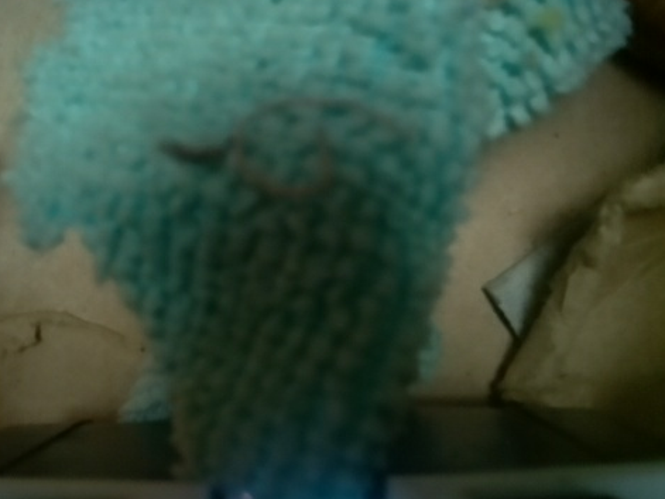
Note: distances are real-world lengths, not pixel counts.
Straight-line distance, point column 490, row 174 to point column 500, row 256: 1.1 cm.
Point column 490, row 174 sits 6.5 cm from the camera.
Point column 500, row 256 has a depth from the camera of 6.6 cm.
